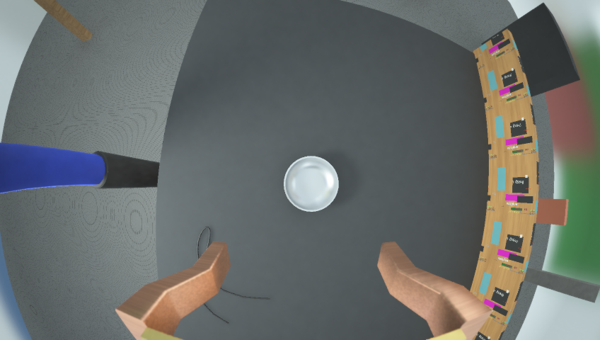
How much lateral travel brings the tool tip in line with the bowl located at (310, 183)? Use a full sentence. -> The left/right gap between the gripper fingers and the bowl located at (310, 183) measures 1.3 cm right.
Please estimate the fingertips' distance from point (247, 112). Use a full sentence. -> The separation between the fingertips and point (247, 112) measures 36.1 cm.
The gripper must shift which way to line up with point (277, 207), left or right? Use a full sentence. -> For alignment with point (277, 207), the direction of travel is left.
Fingertips: closer than 60 cm to point (198, 207)? Yes or no? -> yes
What's the remaining forward stroke to the bowl located at (310, 183)? Use a full sentence. -> Projected onto the approach axis, the distance from the fingertips to the bowl located at (310, 183) comes to 30.1 cm.
